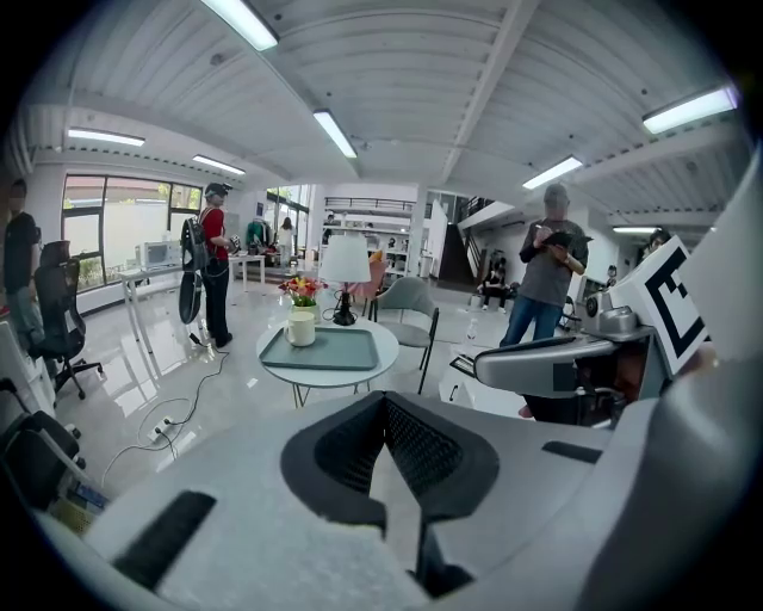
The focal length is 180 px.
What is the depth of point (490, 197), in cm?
340.9
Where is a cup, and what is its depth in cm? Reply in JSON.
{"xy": [301, 325], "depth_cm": 50.7}
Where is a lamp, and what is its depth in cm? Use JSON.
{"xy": [346, 259], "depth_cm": 63.3}
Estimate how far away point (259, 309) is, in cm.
241.3
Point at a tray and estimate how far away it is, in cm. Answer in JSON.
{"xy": [337, 349], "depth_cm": 55.5}
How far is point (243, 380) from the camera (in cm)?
109.3
